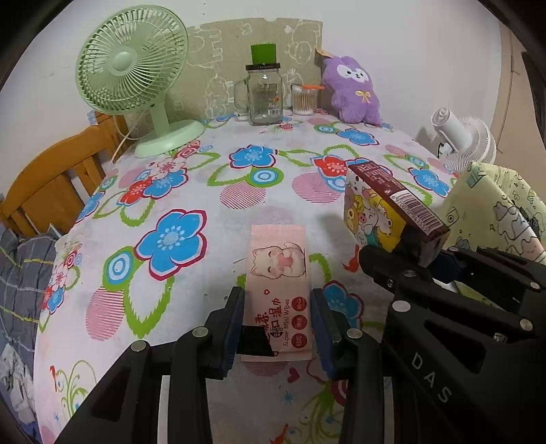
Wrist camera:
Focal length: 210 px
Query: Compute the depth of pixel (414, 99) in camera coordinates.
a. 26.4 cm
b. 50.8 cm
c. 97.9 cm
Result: b
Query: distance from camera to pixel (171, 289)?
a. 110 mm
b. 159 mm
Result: b
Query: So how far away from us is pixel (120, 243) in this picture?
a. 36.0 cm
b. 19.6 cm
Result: b
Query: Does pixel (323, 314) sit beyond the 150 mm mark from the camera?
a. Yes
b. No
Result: b
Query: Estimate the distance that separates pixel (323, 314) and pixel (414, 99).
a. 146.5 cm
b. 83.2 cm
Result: b
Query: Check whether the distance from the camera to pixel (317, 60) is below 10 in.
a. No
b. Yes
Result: a
